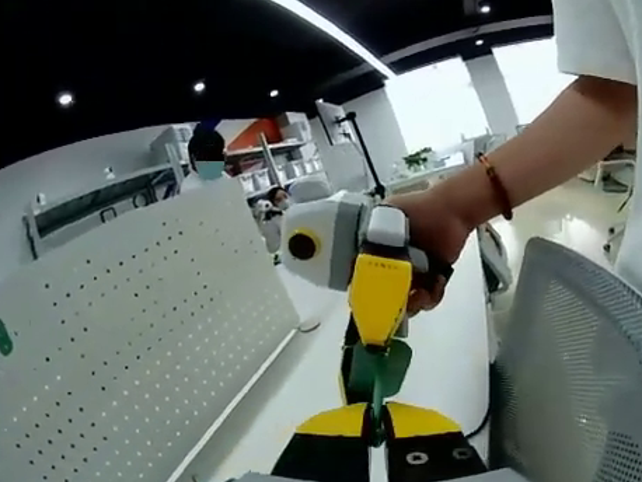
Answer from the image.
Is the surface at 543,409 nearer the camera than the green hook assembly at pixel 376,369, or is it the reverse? The green hook assembly at pixel 376,369, it seems.
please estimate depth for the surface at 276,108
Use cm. 491.7 centimeters, roughly.
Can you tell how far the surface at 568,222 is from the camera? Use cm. I'd say 223.5 centimeters.
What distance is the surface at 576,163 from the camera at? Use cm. It's roughly 18.7 centimeters from the lens.
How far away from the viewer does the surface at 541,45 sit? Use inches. Close to 132.4 inches.
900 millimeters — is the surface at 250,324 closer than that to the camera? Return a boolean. true
